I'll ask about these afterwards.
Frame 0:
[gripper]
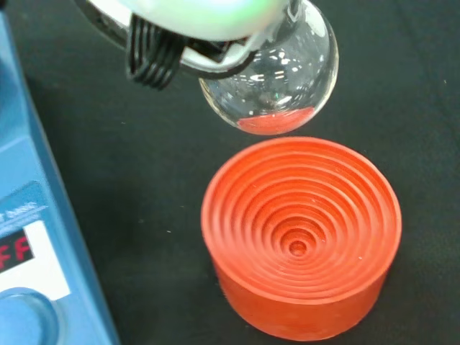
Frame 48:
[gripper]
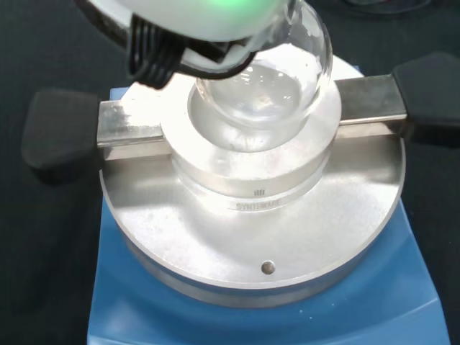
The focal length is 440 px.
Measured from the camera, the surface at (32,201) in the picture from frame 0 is 22 cm away.
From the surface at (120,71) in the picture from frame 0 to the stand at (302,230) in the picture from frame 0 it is 20 cm.
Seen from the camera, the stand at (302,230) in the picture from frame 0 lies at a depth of 24 cm.
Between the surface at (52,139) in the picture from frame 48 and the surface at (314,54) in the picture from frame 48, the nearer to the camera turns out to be the surface at (314,54) in the picture from frame 48.
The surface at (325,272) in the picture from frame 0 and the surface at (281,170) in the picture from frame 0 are 6 cm apart.
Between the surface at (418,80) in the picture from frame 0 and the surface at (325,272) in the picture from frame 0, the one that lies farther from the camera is the surface at (418,80) in the picture from frame 0.
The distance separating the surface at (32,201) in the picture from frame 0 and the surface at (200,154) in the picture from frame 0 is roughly 11 cm.
